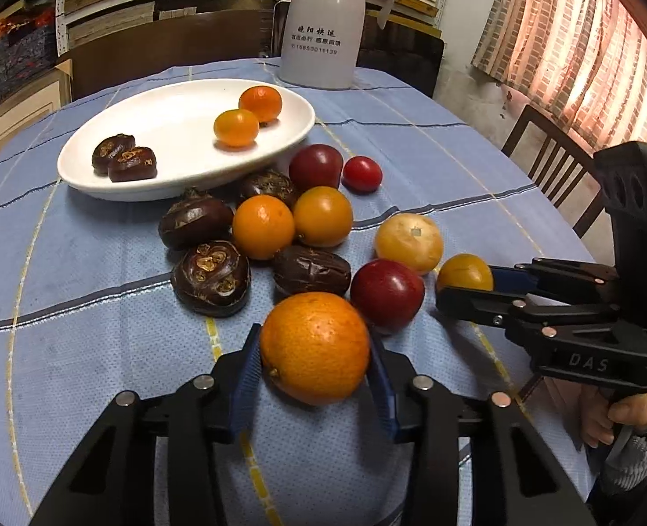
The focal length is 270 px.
the spot at [310, 220] z distance from camera: 0.149m
lens-to-spot at [347, 391] distance: 0.093m
the spot at [328, 139] distance from viewpoint: 0.270m
farther from camera (the spot at [348, 342] vs the spot at [472, 410]): the spot at [348, 342]
depth at the spot at [406, 54]: 1.207m
